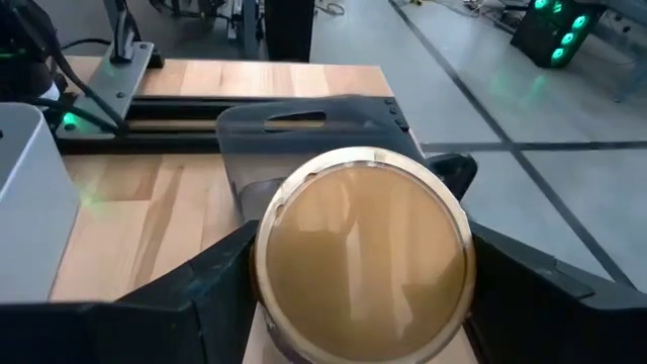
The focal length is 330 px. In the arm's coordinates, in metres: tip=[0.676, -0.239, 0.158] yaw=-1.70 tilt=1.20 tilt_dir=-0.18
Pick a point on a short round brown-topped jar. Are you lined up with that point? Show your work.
Short round brown-topped jar: at (361, 265)
Where the gripper would land if lowered vertically: (356, 238)
Gap right in the image ~ -0.003 m
Gap up in the image ~ -0.022 m
Image right, in the arm's axes = (cos(yaw), sin(yaw)) = (cos(-1.70), sin(-1.70)) = (-0.129, -0.992)
Image up, in the arm's axes = (-sin(yaw), cos(yaw)) = (0.992, -0.129)
Move = gap right * image right + gap up * image up = -0.003 * (-0.129, -0.992) + (-0.022) * (0.992, -0.129) = (-0.021, 0.006) m
Goal = tip + move = (0.676, -0.239) + (-0.021, 0.006) = (0.655, -0.233) m
Length of the move = sqrt((-0.021)**2 + 0.006**2) = 0.022 m
Lined up (within 0.02 m)? 0.022 >= 0.02, so no
